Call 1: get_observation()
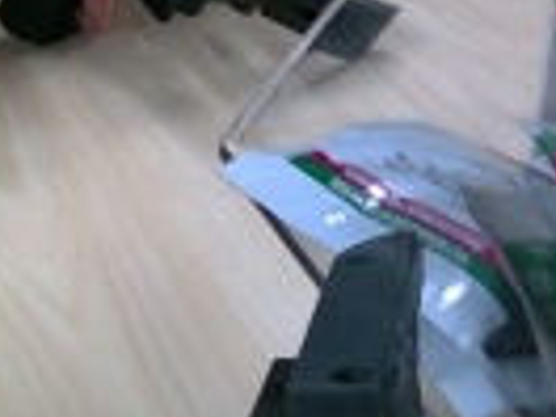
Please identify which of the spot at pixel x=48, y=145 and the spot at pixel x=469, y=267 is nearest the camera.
The spot at pixel x=469, y=267.

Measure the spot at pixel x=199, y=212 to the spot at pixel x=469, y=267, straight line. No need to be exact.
16 cm.

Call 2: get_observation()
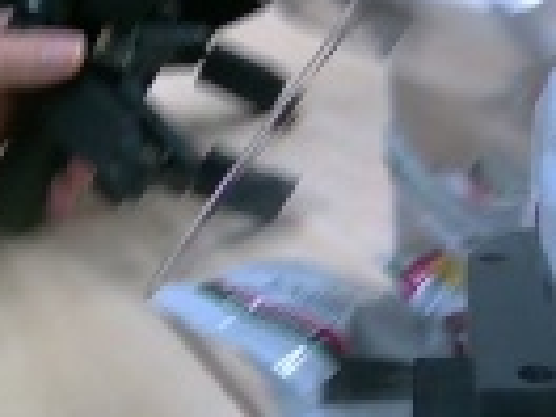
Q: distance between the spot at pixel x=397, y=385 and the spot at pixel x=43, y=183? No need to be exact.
26 cm.

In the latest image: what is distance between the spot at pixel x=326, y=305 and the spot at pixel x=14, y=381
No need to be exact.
19 cm.

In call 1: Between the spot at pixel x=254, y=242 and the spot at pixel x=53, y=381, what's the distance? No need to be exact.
7 cm.

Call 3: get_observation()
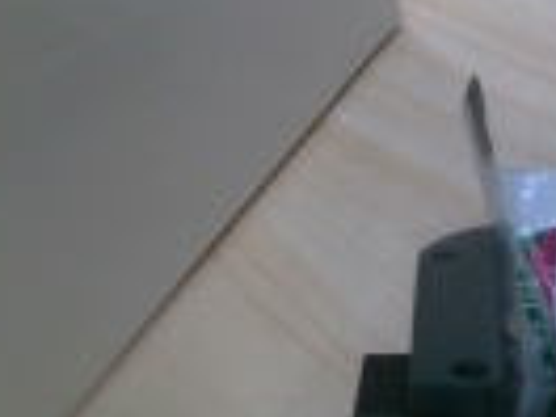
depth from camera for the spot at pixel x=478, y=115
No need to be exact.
14 cm.

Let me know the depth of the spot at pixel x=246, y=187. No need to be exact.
14 cm.

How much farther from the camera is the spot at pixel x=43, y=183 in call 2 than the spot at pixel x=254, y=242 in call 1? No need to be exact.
17 cm.

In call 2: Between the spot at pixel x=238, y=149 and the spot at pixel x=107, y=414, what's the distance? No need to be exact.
17 cm.

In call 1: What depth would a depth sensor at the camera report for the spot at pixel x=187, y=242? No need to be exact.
28 cm.

